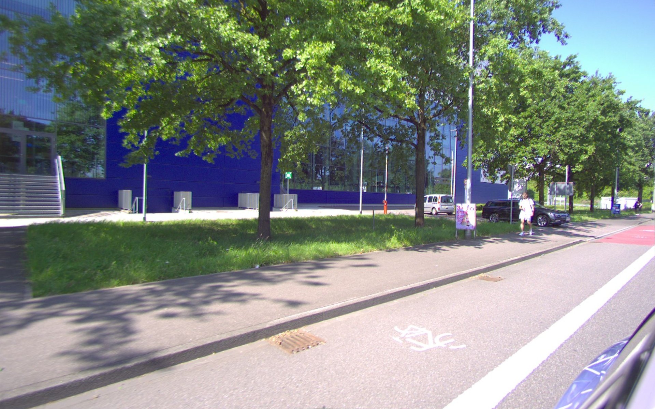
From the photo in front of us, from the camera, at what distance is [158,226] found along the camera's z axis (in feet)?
41.4

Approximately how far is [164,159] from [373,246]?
18.0m

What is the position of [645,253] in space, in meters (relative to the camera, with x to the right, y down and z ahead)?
(9.50, 1.51, 9.99)

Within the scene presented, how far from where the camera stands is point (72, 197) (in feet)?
62.5

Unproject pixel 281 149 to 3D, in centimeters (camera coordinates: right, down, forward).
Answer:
(-200, -238, 1643)

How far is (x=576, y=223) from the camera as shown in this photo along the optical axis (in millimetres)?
21148

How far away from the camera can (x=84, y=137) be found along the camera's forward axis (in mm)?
27865

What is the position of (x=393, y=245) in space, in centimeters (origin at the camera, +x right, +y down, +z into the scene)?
(200, 124, 964)

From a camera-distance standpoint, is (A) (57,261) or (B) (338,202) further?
(B) (338,202)

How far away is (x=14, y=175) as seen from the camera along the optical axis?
1628cm

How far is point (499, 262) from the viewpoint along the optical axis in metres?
8.02

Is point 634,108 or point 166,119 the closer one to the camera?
point 166,119

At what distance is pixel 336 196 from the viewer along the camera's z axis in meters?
42.1

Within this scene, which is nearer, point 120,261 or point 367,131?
point 120,261

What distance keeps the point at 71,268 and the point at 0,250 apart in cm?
344

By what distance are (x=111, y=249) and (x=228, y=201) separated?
18.3m

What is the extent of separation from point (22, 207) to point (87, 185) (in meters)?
4.94

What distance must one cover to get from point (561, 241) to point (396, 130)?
8346 millimetres

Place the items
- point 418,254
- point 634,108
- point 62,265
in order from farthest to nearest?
point 634,108
point 418,254
point 62,265

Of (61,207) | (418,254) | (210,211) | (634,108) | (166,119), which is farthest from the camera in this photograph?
(634,108)

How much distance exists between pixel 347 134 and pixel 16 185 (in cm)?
1589

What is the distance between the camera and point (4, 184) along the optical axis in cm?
1721

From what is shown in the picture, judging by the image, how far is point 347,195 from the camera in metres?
43.3
